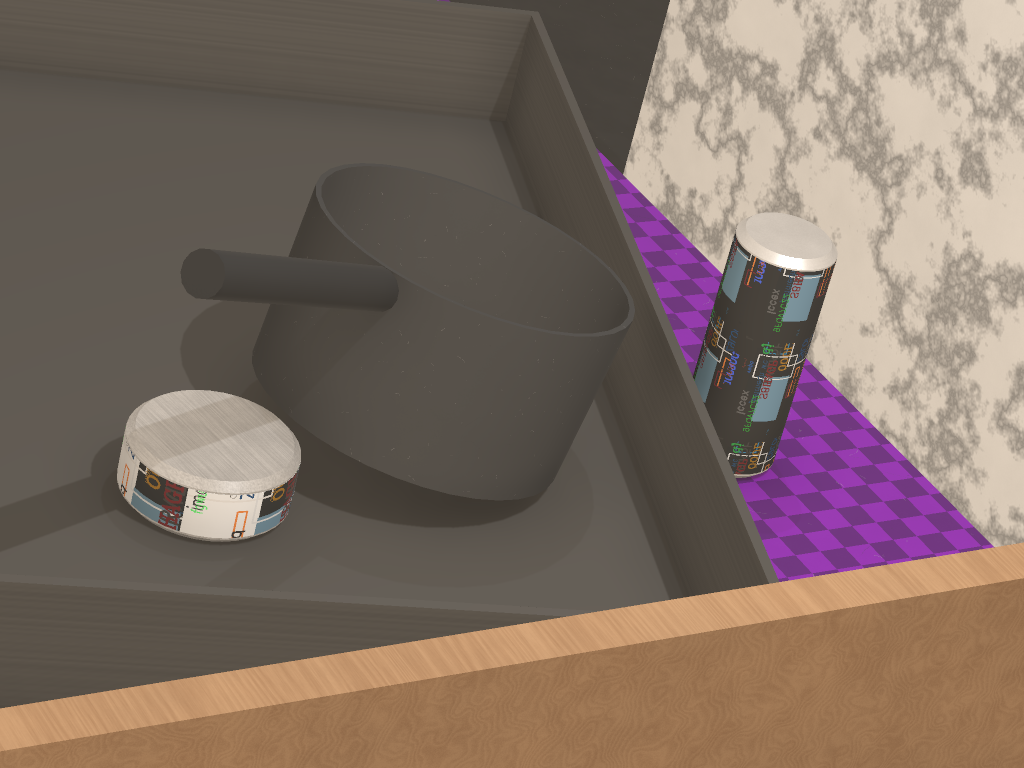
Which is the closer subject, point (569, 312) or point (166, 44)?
point (569, 312)

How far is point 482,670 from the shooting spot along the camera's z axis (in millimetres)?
1161

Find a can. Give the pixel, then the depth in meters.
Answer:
(208, 465), 1.597 meters

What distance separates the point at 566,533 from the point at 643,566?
1.65 inches

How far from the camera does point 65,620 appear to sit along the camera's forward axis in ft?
4.727

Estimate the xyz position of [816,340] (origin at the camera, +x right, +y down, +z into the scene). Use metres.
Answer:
(0.197, -0.028, 2.198)

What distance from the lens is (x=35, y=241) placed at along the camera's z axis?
5.915 feet

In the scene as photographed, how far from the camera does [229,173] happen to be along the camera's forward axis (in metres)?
1.912

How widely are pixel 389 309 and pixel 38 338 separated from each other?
219mm

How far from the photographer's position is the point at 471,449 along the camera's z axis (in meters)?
1.629

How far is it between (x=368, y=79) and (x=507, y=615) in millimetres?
598

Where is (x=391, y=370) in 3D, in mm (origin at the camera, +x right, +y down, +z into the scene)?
(-57, -6, 1612)

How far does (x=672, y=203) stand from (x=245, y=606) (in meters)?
0.922

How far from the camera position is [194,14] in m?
1.961

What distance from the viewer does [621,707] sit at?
47.62 inches

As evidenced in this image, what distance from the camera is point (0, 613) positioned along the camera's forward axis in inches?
56.39

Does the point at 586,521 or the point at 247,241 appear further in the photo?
the point at 247,241

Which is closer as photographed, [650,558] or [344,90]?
[650,558]
